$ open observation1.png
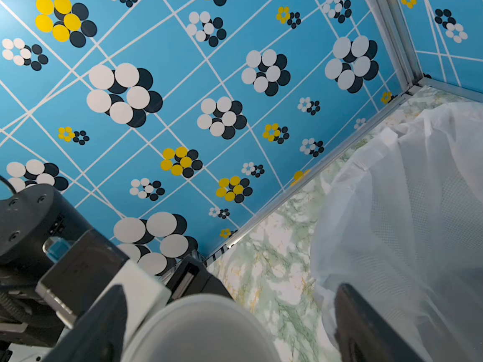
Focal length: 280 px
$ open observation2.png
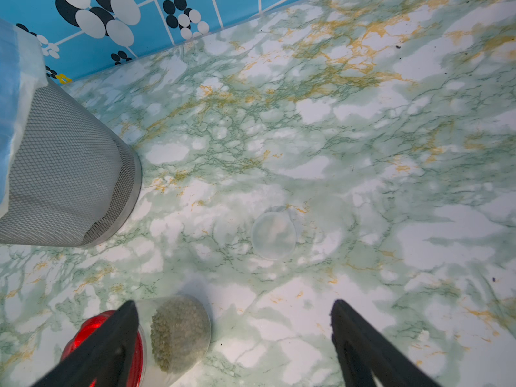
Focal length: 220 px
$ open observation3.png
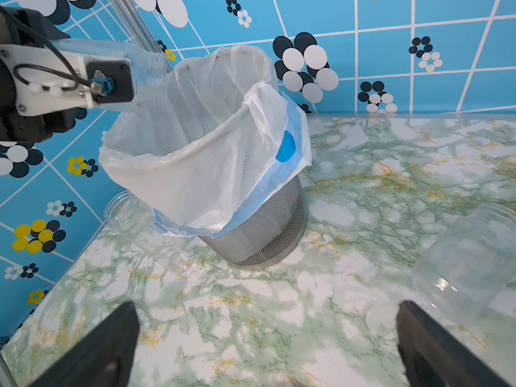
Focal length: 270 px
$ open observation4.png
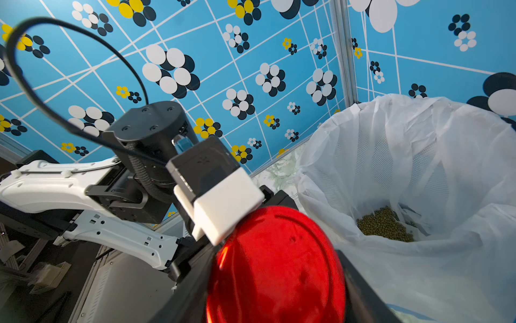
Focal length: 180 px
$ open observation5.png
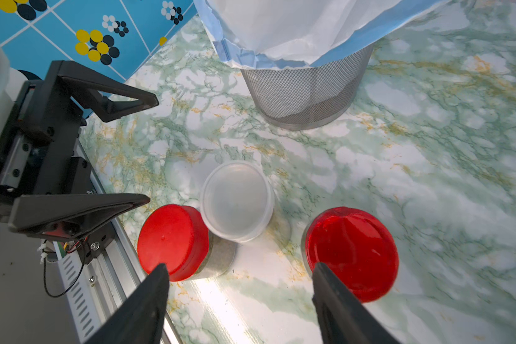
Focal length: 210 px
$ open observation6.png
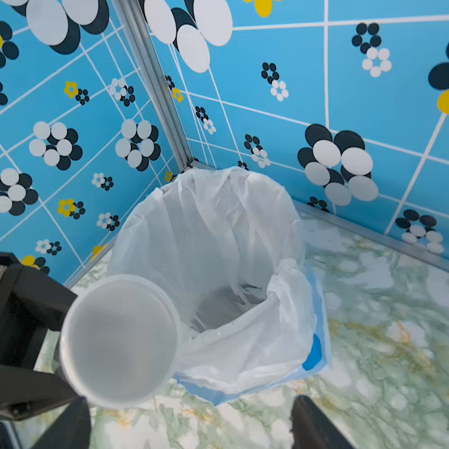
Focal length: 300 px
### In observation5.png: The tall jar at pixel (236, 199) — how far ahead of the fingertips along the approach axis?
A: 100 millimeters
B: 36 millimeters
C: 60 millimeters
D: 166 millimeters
C

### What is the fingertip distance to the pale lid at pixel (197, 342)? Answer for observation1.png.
15 millimeters

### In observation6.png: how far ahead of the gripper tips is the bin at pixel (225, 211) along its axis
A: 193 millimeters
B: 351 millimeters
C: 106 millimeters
B

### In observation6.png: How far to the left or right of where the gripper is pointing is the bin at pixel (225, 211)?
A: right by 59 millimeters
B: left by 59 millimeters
A

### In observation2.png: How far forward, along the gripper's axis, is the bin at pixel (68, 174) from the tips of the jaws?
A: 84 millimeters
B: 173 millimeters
B

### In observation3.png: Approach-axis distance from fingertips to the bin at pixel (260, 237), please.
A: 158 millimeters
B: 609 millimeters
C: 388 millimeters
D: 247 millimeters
D

